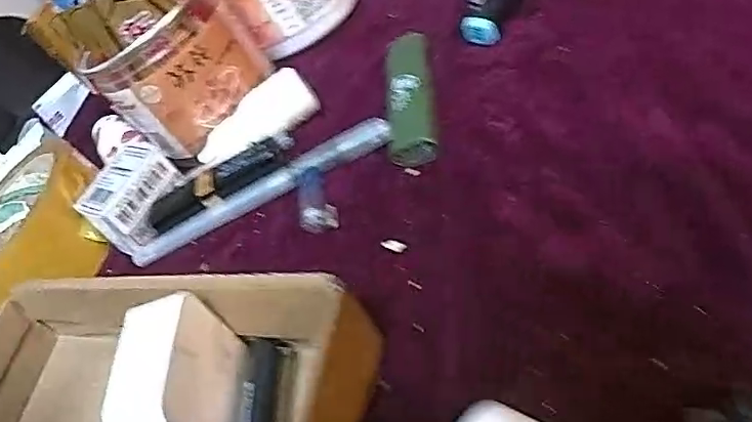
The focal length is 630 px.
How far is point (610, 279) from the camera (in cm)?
18.5
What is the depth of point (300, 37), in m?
0.343
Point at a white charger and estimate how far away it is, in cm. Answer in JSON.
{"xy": [178, 362], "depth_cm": 19.2}
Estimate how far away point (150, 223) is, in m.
0.308
